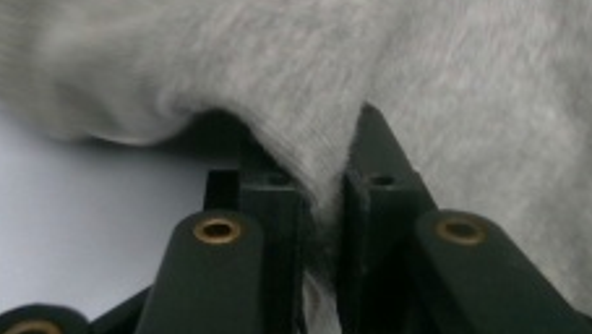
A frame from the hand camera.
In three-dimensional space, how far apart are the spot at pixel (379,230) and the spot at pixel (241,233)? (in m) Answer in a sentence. The distance is about 0.018 m.
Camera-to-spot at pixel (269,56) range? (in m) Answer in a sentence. I'd estimate 0.086 m.
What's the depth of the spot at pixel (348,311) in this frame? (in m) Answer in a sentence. Its depth is about 0.081 m.
